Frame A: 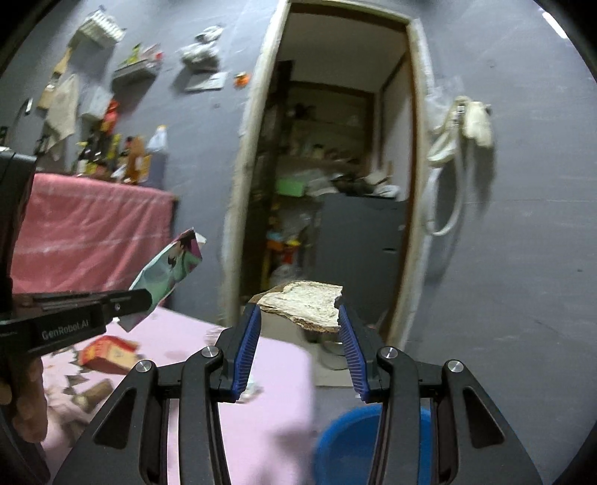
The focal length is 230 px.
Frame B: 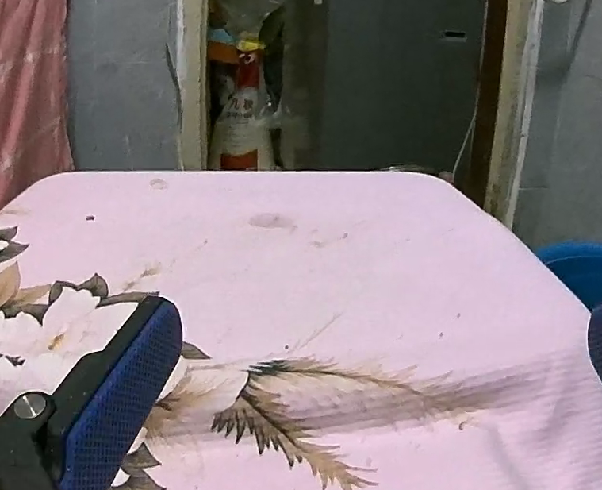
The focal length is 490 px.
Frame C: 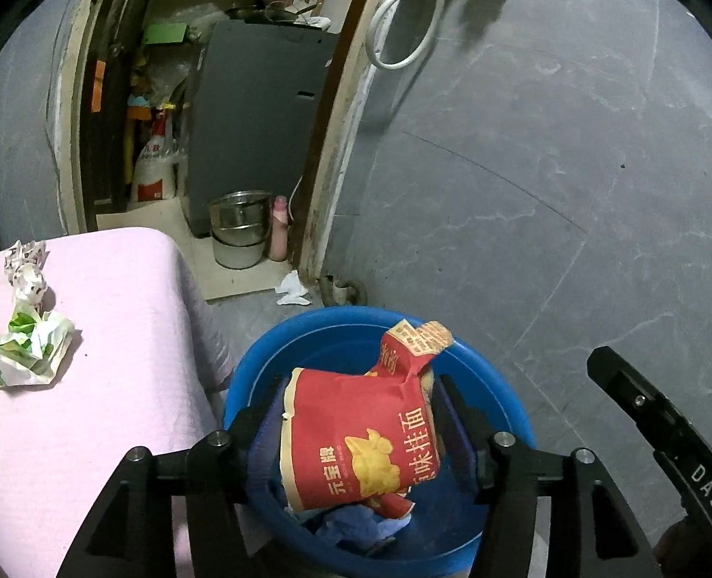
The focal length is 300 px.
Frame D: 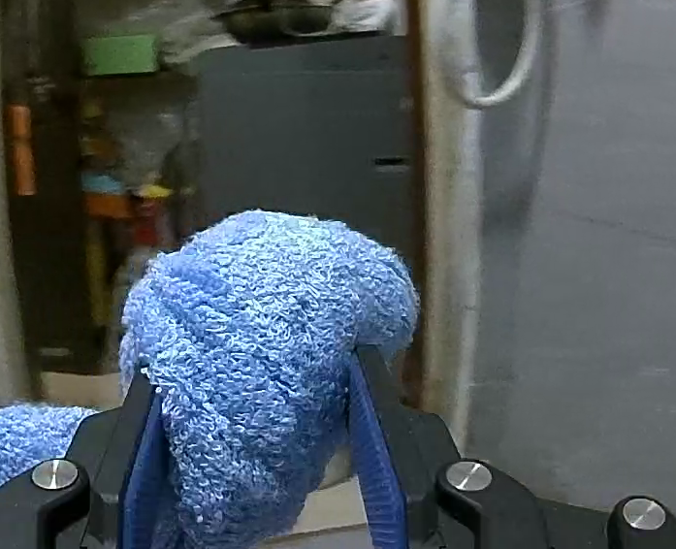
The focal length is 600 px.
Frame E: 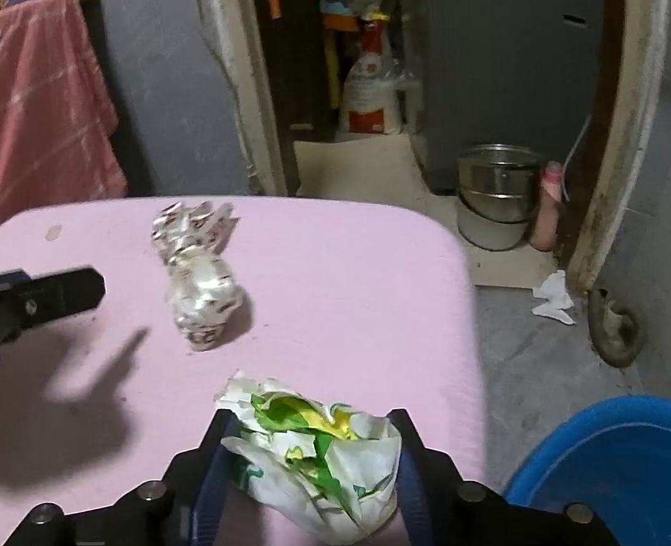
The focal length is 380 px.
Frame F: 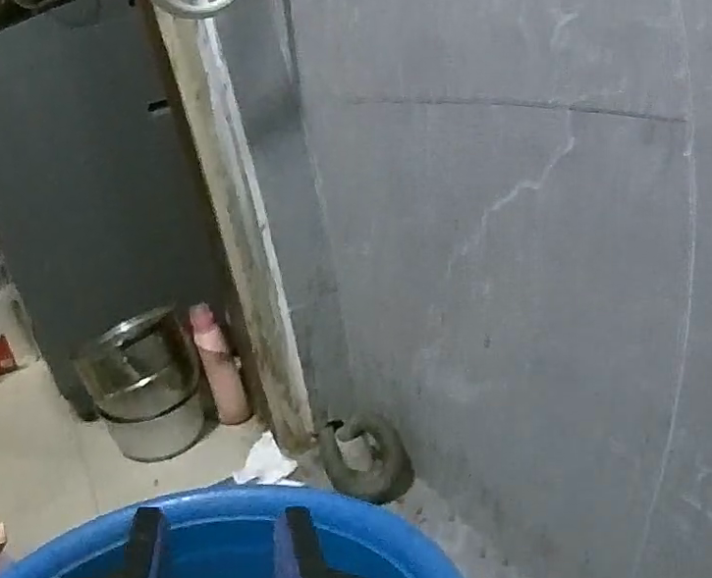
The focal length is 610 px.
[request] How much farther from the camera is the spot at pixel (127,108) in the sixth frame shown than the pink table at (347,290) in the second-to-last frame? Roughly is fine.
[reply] 92 cm.
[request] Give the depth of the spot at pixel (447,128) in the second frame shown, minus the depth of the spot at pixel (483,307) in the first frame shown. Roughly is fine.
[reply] 88 cm.
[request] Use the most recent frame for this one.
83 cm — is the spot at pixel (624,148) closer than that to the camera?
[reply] Yes.
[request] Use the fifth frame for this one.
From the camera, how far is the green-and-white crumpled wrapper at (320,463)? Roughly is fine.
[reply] 10 cm.
